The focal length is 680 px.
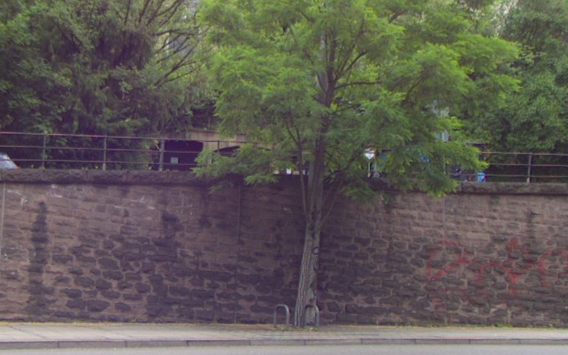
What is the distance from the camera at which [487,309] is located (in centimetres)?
1924

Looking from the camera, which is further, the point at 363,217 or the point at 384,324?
the point at 363,217

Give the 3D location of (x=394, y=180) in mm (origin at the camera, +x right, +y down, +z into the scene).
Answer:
(2558, 132, 17548)

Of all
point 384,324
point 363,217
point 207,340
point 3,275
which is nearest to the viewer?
point 207,340

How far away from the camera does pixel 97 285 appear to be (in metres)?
15.0

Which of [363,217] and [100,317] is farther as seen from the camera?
[363,217]

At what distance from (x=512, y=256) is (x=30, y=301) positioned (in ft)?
42.0

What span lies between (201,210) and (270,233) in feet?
6.28

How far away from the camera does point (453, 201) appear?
65.0ft

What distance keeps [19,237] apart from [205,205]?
466 centimetres

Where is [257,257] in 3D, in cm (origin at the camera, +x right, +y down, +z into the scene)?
(-67, 189, 1719)

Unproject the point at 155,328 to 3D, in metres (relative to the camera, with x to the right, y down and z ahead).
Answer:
(-2.40, 2.71, 12.52)

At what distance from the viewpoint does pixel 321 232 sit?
18109 mm

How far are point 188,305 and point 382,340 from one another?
16.5 feet

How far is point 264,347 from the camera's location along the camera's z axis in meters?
11.3

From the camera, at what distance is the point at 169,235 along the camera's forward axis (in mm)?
16240

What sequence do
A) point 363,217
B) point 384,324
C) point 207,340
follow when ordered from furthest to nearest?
point 363,217, point 384,324, point 207,340

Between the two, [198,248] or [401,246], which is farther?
[401,246]

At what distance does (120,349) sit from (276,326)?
4789 mm

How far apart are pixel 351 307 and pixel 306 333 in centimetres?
534

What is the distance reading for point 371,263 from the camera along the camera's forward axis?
18446 mm

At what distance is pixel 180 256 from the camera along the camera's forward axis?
53.4ft

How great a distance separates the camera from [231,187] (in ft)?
57.1
